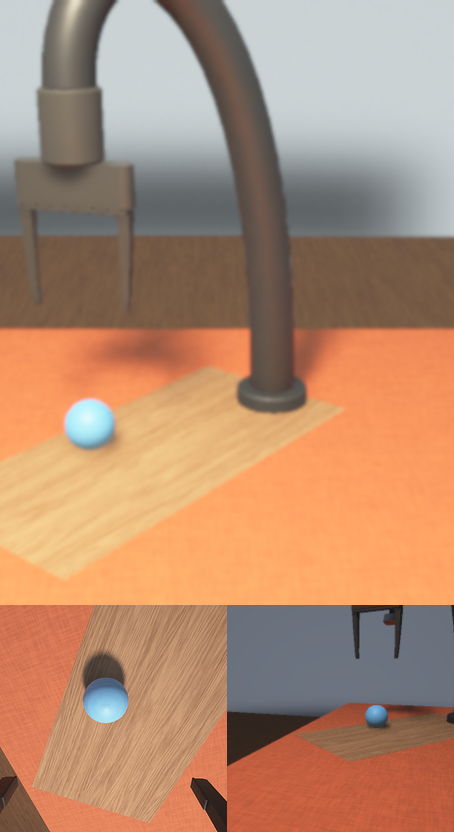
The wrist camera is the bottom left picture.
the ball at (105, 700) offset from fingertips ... 0.2 cm to the right, 1.0 cm up, 11.4 cm forward.
